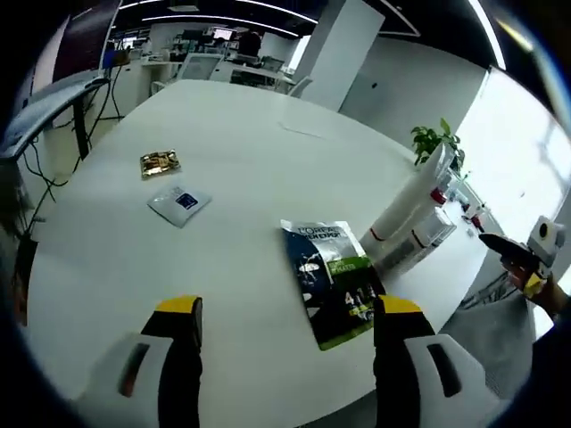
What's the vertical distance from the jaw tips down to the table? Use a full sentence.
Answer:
The fingertips are 5.7 cm off the table.
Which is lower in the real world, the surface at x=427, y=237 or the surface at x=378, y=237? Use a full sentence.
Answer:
The one that's lower is the surface at x=378, y=237.
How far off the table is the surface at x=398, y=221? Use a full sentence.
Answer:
The surface at x=398, y=221 is 7.1 cm above the table.
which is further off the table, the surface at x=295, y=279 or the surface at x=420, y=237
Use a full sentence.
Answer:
The one that's higher is the surface at x=420, y=237.
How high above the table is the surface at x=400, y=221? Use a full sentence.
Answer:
Relative to the table, the height of the surface at x=400, y=221 is 7.3 cm.
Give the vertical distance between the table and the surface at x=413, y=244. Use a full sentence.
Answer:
Relative to the table, the height of the surface at x=413, y=244 is 7.6 cm.
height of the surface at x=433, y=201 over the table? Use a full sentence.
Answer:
The surface at x=433, y=201 is 11.9 cm above the table.
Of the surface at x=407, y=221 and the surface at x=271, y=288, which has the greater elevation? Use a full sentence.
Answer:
The one that's higher is the surface at x=407, y=221.
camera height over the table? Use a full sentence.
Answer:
The lens's height over the table is 17.4 cm.
